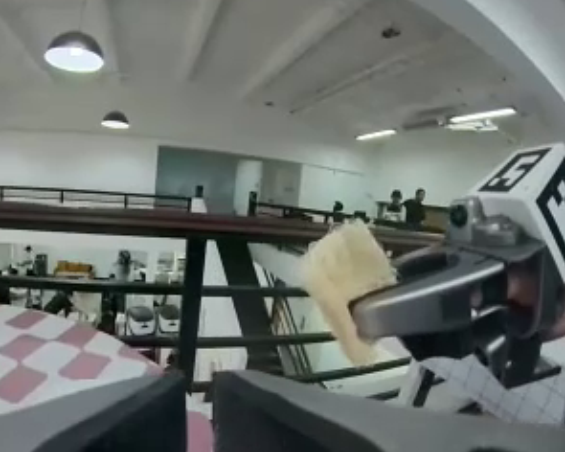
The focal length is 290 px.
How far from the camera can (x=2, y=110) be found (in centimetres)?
383.9

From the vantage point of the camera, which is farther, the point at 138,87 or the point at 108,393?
the point at 138,87

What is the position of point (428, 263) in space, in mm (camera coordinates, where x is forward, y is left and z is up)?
(234, -117, -29)

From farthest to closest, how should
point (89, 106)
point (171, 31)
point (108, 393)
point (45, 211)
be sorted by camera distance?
1. point (89, 106)
2. point (171, 31)
3. point (45, 211)
4. point (108, 393)

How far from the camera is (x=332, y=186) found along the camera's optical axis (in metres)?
6.78

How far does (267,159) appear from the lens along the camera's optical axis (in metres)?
6.29

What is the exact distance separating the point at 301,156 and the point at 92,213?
615.8 centimetres

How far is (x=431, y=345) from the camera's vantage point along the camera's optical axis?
0.20 m

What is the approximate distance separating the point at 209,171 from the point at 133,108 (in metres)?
2.08

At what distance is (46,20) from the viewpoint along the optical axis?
8.653 ft

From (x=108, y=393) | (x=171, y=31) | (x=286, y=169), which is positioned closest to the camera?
(x=108, y=393)

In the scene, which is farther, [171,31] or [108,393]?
[171,31]

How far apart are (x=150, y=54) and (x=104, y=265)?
4.17 metres

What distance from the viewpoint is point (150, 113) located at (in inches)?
205.57

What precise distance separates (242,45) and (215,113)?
1.85 metres

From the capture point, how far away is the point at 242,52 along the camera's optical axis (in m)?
4.36

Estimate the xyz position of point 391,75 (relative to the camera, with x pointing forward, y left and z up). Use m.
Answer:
(4.464, -1.826, 2.351)

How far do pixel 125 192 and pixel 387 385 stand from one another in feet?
19.10

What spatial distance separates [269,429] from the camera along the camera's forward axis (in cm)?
7.2

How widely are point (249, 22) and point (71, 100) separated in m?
3.85

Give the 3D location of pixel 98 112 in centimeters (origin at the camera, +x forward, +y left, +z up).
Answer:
(480.3, 355.3, 238.6)

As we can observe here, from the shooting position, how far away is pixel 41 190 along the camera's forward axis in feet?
15.06
